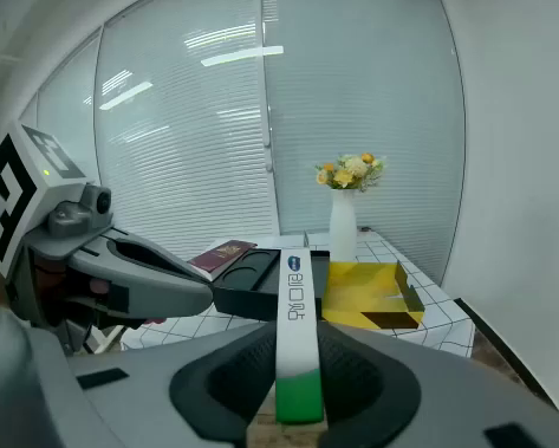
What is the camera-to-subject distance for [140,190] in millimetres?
909

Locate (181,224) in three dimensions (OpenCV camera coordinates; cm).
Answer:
(-54.3, -0.4, 93.6)

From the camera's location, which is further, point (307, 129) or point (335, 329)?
point (307, 129)

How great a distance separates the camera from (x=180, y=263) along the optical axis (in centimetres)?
14.9

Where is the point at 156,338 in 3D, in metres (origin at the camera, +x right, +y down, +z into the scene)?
(-0.286, 0.254, 0.323)

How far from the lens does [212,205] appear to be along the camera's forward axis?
896mm

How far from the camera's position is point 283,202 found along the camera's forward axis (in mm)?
865

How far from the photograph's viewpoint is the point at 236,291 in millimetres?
354

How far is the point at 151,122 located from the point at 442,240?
1.817 m

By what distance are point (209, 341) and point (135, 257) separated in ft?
0.389

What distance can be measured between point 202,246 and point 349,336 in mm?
999

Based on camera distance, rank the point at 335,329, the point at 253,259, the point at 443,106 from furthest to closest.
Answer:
the point at 443,106, the point at 253,259, the point at 335,329

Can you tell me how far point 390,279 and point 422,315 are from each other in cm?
18.0

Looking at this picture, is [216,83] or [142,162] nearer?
[216,83]

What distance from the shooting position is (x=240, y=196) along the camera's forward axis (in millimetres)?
875

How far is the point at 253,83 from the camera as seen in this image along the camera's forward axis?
28.79 inches

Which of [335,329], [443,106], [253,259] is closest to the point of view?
[335,329]

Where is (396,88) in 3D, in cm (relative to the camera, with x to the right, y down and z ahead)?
(56.2, -69.2, 66.4)

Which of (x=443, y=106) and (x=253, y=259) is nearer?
(x=253, y=259)

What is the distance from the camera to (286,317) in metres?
0.100

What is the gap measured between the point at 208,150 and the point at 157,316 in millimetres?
881

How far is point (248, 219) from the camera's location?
0.900 m

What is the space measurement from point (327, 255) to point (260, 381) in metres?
0.427
